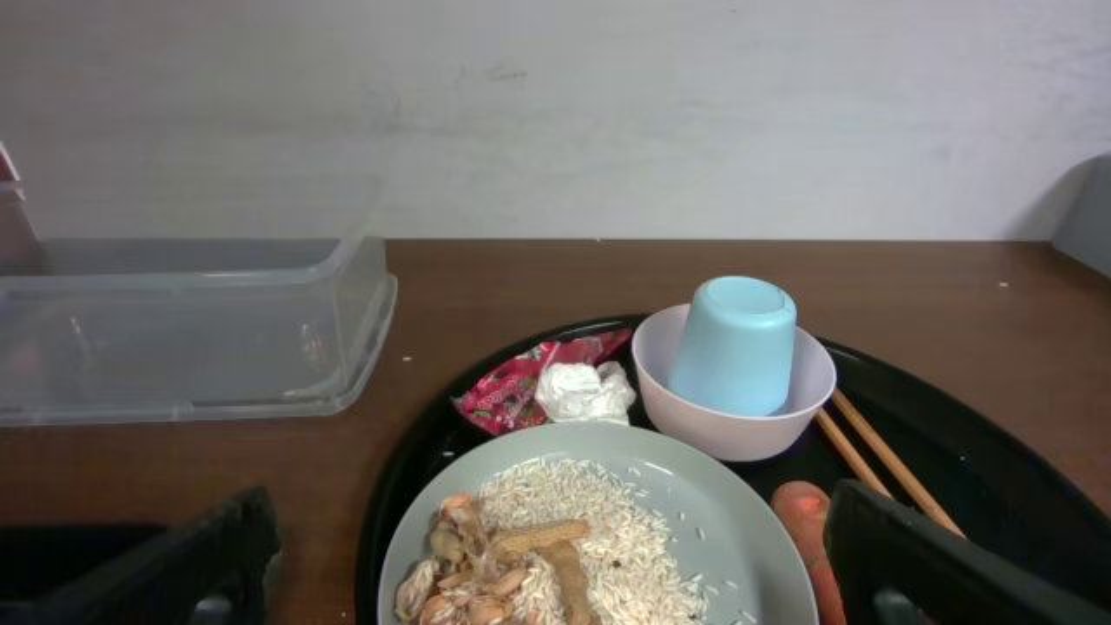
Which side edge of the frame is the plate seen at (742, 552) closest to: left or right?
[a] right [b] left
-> a
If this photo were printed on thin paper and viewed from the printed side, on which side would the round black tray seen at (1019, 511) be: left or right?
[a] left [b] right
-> b
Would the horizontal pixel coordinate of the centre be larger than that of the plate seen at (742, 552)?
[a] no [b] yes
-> a
